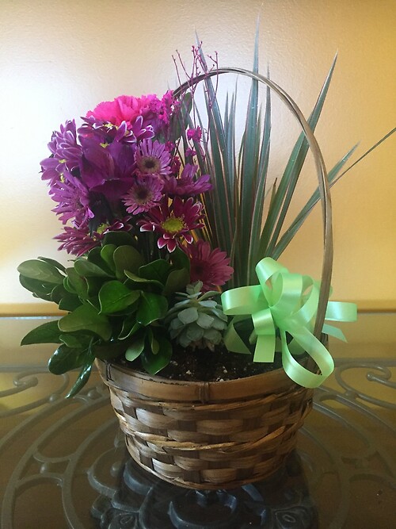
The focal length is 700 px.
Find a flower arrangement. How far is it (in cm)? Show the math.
Position in the image: (177, 236)
Endpoints: (116, 98), (241, 365)
Size in pixels = sqrt((241 - 116)^2 + (365 - 98)^2) = 295 px
Actual size: about 27.6 cm
Distance from the camera = focal length * actual size / size in pixels = 700 * 27.6 / 295 = 65.5 cm
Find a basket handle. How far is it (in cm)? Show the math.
Position in the image: (318, 171)
Endpoints: (245, 69), (321, 333)
Size in pixels = sqrt((321 - 245)^2 + (333 - 69)^2) = 275 px
Actual size: about 24.1 cm
Distance from the camera = focal length * actual size / size in pixels = 700 * 24.1 / 275 = 61.3 cm
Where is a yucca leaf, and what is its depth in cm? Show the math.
Position in the image: (249, 165)
Endpoints: (247, 281), (257, 32)
Size in pixels = sqrt((257 - 247)^2 + (281 - 32)^2) = 249 px
Actual size: about 26.1 cm
Distance from the camera = focal length * actual size / size in pixels = 700 * 26.1 / 249 = 73.4 cm
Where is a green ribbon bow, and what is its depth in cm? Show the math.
Position in the image: (287, 317)
Endpoints: (240, 287), (333, 363)
Size in pixels = sqrt((333 - 240)^2 + (363 - 287)^2) = 120 px
Actual size: about 11.2 cm
Distance from the camera = focal length * actual size / size in pixels = 700 * 11.2 / 120 = 65.3 cm
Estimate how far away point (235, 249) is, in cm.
74.5
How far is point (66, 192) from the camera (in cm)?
64.0
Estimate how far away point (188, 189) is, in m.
0.652
